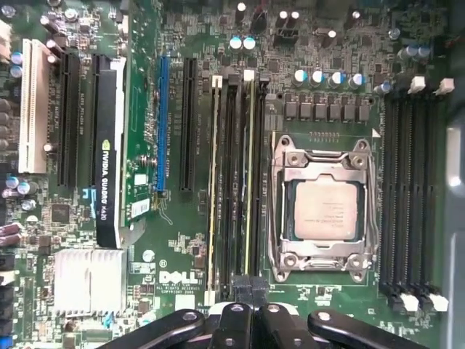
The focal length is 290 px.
From the camera's view, to reach the square CPU socket, which way must the motherboard at (192, 145) travel horizontally? Right.
To land on the square CPU socket, should the motherboard at (192, 145) move up or down on screen? Down.
Does the square CPU socket span more than 0.022 meters in width? Yes.
